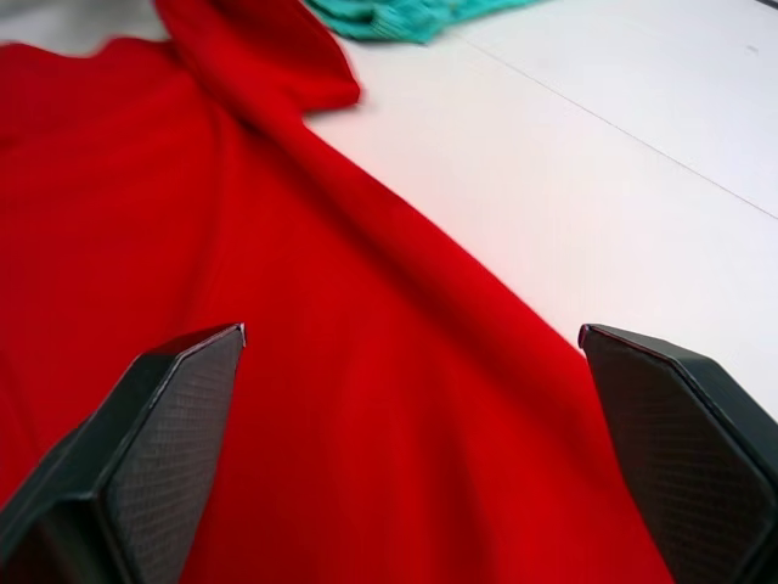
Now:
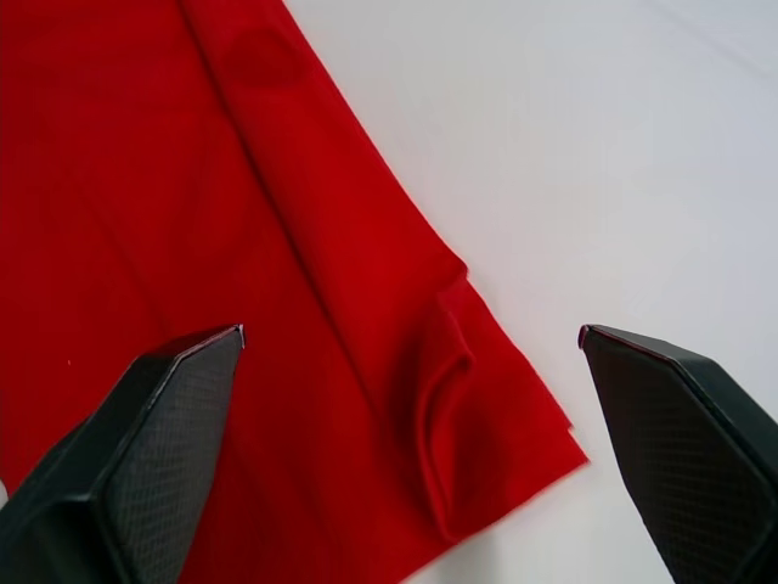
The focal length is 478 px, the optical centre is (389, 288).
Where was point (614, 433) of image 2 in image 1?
on the gripper
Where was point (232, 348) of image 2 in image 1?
on the gripper
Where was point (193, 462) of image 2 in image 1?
on the gripper
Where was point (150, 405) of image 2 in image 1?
on the gripper
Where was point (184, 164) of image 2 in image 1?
hidden
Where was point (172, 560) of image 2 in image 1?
on the gripper
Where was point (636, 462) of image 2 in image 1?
on the gripper
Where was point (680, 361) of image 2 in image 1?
on the gripper
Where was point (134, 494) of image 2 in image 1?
on the gripper
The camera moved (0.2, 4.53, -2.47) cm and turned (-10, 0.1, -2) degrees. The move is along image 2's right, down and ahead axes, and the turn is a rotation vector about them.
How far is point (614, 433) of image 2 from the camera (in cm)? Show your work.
Same point in image 1: it moves with the camera, so can't triangulate
Estimated depth ≈ 8.8 cm
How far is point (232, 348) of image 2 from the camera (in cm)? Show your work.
Same point in image 1: it moves with the camera, so can't triangulate
Estimated depth ≈ 9.4 cm
